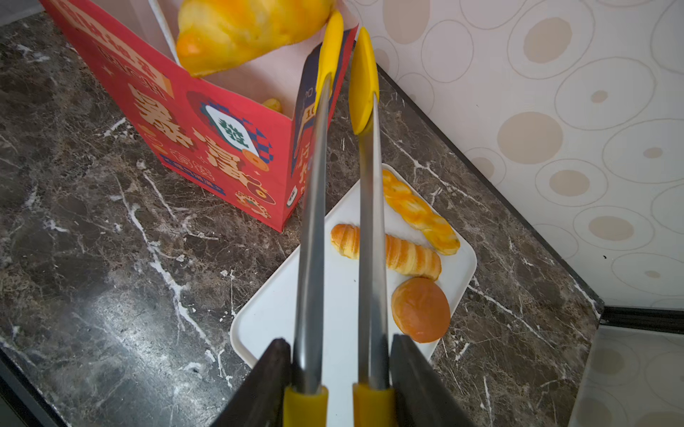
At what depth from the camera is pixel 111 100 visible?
37.8cm

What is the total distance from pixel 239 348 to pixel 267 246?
0.452 feet

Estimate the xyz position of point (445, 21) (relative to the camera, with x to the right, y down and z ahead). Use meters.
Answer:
(0.192, -0.325, 0.436)

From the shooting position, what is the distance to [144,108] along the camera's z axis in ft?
0.750

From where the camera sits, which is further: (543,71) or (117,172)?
(543,71)

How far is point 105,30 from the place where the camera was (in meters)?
0.161

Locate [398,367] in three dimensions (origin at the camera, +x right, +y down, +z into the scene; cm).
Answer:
(1.9, 4.8, 8.0)

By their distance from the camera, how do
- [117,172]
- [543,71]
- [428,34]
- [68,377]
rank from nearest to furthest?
[68,377] < [117,172] < [543,71] < [428,34]

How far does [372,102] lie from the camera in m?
0.120

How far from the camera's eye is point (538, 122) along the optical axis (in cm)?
43.3

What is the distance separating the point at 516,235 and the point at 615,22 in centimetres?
34.5

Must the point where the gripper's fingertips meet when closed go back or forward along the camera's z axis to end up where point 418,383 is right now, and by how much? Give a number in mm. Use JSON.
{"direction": "back", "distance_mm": 28}

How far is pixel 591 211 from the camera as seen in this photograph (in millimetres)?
462

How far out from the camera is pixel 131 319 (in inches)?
12.32

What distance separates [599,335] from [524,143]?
1.529 ft

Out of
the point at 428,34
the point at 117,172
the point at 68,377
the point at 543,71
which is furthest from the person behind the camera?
the point at 428,34

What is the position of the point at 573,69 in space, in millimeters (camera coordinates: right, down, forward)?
(352, -203, 361)

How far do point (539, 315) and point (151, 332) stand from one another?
668mm

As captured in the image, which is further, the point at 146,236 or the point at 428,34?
the point at 428,34

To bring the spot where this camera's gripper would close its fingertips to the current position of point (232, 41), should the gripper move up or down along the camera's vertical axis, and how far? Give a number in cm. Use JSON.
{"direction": "up", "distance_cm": 13.4}

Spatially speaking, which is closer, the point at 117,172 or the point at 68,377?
the point at 68,377

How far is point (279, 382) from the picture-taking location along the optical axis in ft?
0.237

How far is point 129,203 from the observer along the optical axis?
1.137ft

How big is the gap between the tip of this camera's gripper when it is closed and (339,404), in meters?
0.326

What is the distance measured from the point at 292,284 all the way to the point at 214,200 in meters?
0.174

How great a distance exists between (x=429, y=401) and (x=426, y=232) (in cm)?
40.4

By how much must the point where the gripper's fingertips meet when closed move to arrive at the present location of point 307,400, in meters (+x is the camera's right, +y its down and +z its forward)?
(-0.011, 0.001, -0.025)
